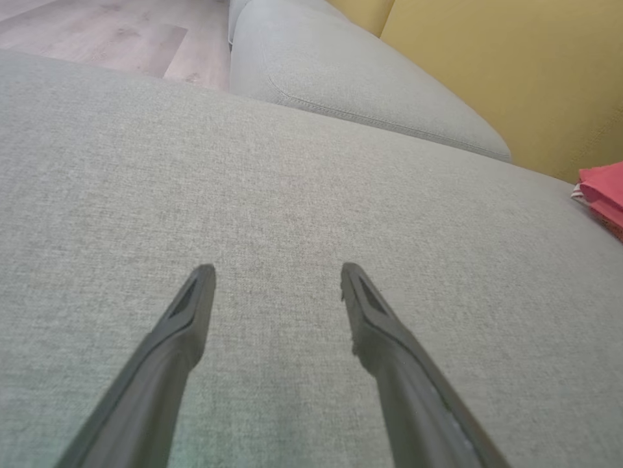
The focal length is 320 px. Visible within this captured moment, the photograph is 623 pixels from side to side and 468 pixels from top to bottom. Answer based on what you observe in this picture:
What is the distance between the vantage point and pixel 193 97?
0.28 metres

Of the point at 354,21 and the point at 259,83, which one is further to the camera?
the point at 354,21

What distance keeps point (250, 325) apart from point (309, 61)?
606 millimetres

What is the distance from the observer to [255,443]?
0.335 ft

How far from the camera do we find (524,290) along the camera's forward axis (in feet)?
0.70

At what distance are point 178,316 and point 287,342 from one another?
0.209ft

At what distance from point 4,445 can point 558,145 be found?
0.87 metres

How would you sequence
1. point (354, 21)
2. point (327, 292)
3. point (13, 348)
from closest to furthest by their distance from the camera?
point (13, 348), point (327, 292), point (354, 21)

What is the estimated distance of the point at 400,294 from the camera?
172 millimetres

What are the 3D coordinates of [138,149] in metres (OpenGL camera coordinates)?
(-0.108, 0.053, -0.189)

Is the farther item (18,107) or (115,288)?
(18,107)

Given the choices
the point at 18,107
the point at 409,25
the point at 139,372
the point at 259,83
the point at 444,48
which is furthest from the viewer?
the point at 409,25

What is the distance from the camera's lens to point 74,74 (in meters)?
0.25

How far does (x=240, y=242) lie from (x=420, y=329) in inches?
3.91

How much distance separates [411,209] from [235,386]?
177 mm

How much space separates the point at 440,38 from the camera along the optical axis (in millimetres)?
1064

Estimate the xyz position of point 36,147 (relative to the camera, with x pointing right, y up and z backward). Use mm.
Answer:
(-155, 50, -161)

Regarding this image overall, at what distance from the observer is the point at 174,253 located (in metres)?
0.14

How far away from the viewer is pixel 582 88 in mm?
646

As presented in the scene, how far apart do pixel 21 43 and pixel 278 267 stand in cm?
162.8

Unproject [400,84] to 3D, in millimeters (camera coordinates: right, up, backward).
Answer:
(175, 298, -664)

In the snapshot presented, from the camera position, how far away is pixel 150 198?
0.528 ft

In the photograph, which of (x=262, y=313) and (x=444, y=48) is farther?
(x=444, y=48)
